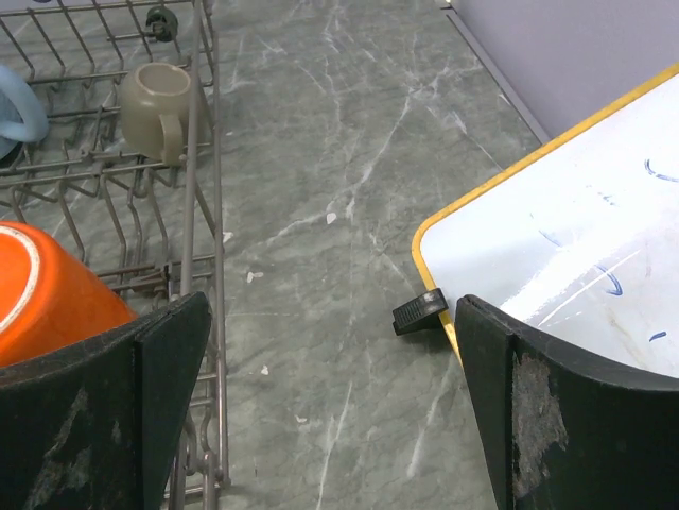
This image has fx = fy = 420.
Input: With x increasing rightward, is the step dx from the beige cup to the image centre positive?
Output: yes
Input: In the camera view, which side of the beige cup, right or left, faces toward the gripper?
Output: right
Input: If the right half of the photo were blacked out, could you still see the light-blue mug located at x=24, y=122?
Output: yes
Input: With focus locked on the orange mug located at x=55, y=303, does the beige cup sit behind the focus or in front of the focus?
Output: behind the focus
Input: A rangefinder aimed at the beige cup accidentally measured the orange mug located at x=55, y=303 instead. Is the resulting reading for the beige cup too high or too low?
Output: too low
